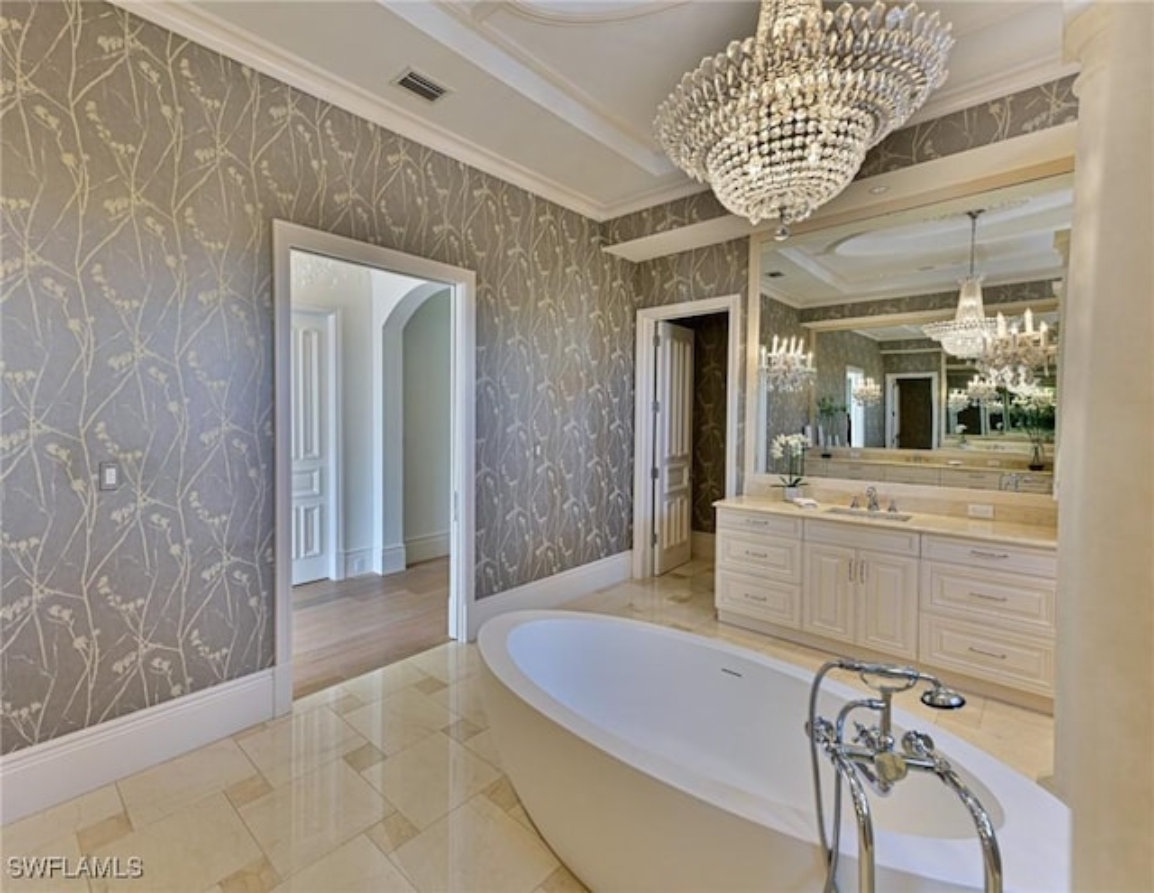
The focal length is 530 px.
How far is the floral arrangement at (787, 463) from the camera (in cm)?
380.9
